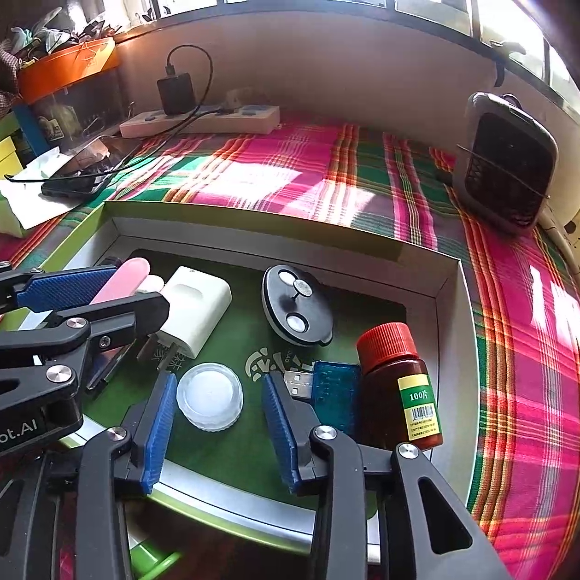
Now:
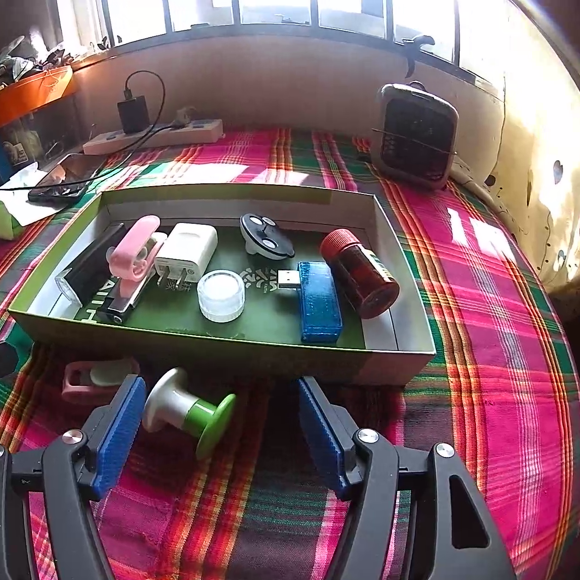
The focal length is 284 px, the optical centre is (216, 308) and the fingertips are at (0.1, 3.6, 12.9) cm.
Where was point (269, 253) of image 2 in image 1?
[291, 338]
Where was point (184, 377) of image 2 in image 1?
[139, 510]
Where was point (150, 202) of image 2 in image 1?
[163, 221]
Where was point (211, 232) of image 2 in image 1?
[219, 292]
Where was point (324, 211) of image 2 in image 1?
[383, 268]
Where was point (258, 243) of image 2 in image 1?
[277, 323]
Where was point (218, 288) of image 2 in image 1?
[204, 394]
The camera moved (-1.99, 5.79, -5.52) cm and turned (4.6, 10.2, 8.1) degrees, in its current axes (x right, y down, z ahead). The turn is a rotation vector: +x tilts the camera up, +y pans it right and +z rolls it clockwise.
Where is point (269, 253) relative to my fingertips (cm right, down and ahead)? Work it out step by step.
In image 1: (291, 338)
Lens distortion: small
With the camera's turn undone = (291, 338) rotated by (-4.6, -10.2, -8.1) degrees = (244, 353)
Shift in y = 353 − 253 = 100 px
Pixels from centre = 353 − 308 = 45 px
Depth = (focal length × move down − pixels from centre × move ahead) ÷ shift = (284 × 5.79 − 45 × (-5.52)) ÷ 100 = (1644.36 − (-248.4)) ÷ 100 = 1892.76 ÷ 100 = 18.9 cm
Right of the camera ≈ 3.6 cm
Down from the camera ≈ -3.8 cm
From the fingertips = (right, down, depth) − fingertips = (3.6, -3.8, 18.9) − (0.1, 3.6, 12.9) = (3.5, -7.4, 6.0) cm
Would closing now pinch that exact spot? no
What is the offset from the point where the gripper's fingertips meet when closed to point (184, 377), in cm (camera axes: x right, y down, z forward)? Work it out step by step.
In image 1: (139, 510)
Lens distortion: too large to triangulate
Depth by eye ≈ 12.6 cm
Right of the camera = (x − centre x) × depth ÷ focal length = (184 − 216) × 12.6 ÷ 284 = -1.4 cm
Down from the camera = (y − centre y) × depth ÷ focal length = (377 − 308) × 12.6 ÷ 284 = 3.1 cm
From the fingertips = (right, down, depth) − fingertips = (-1.4, 3.1, 12.6) − (0.1, 3.6, 12.9) = (-1.5, -0.5, -0.3) cm
Would closing now pinch that exact spot? yes
